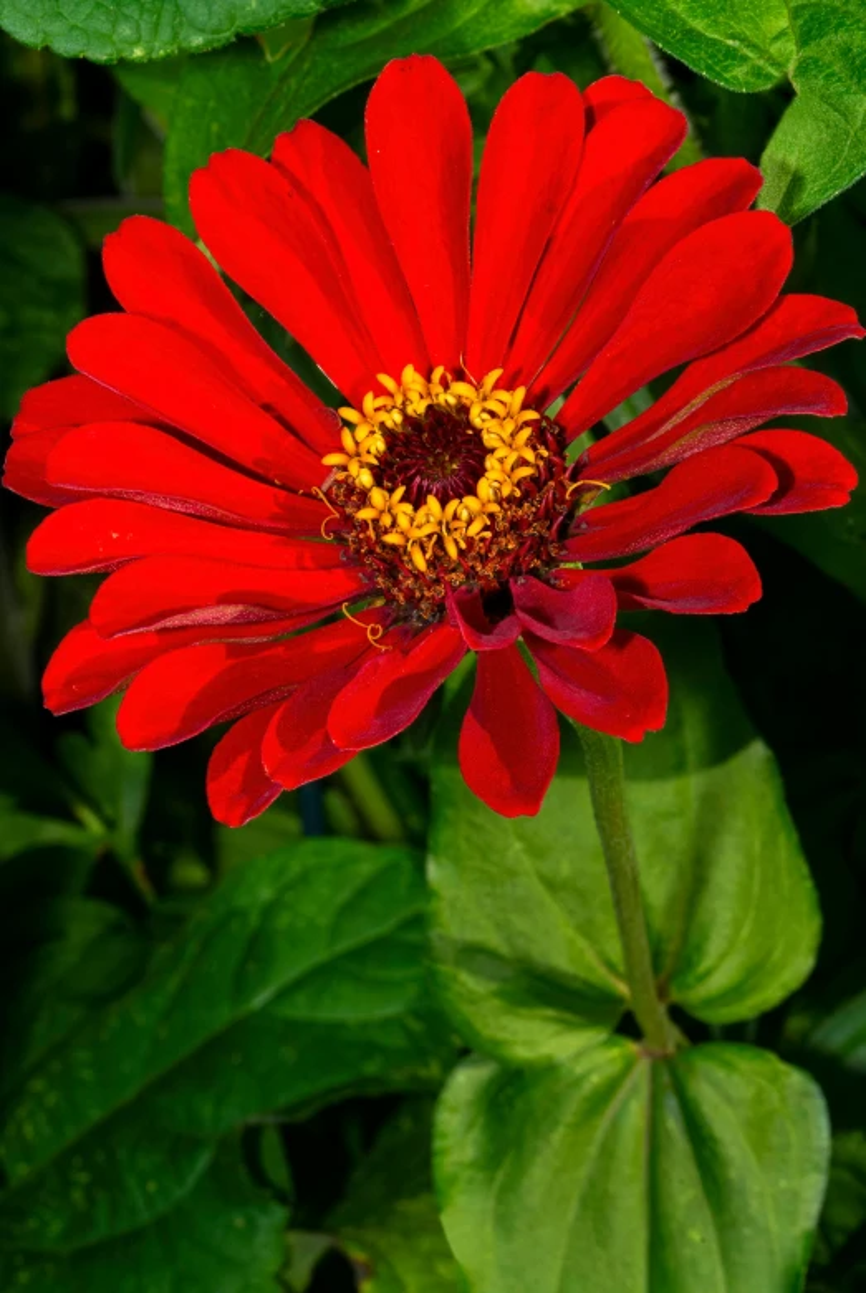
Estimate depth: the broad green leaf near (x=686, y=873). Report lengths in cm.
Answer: That's 24 centimeters.
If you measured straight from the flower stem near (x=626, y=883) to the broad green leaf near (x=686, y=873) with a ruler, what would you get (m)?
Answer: approx 0.03 meters
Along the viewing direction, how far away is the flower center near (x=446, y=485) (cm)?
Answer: About 22 centimeters.
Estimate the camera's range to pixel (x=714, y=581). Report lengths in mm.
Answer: Maybe 178 millimeters.
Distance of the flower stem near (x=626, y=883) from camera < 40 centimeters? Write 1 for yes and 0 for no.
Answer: 1
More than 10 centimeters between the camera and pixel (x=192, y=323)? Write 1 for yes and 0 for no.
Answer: 1
